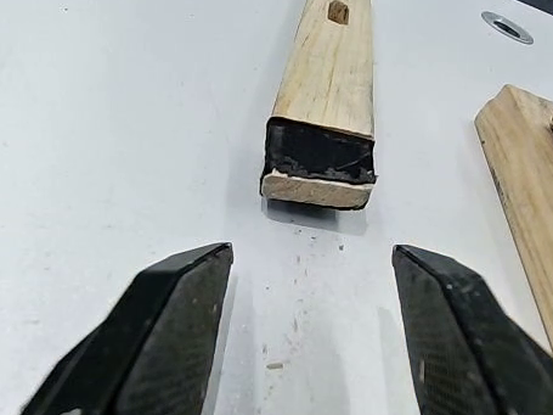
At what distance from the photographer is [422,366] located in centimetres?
7.4

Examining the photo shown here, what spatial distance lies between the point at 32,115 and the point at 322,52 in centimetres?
11.0

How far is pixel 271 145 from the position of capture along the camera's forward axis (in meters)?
0.123

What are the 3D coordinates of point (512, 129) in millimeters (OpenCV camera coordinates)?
(117, -39, 174)

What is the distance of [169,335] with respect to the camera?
2.61 inches

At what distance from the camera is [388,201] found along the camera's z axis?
0.481 ft

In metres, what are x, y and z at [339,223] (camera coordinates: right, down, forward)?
(0.023, 0.006, 0.134)

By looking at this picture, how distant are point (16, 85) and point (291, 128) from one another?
3.69 inches

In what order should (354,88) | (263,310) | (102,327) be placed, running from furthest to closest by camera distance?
(354,88) > (263,310) > (102,327)

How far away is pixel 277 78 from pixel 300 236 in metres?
0.094

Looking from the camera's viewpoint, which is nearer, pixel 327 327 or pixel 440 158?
pixel 327 327

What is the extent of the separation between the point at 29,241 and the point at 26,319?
0.022 m

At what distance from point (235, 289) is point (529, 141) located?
0.148 m

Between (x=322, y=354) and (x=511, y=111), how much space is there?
16.1 cm

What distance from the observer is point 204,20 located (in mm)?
197

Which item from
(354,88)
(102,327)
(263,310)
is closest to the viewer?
(102,327)

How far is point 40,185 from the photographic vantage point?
117mm

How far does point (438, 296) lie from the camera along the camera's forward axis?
0.217 ft

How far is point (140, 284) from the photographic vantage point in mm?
74

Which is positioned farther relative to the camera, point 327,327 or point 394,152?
point 394,152

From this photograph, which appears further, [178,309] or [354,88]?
[354,88]

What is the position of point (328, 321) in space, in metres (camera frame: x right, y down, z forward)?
(0.016, 0.034, 0.107)

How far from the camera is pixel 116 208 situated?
117 mm
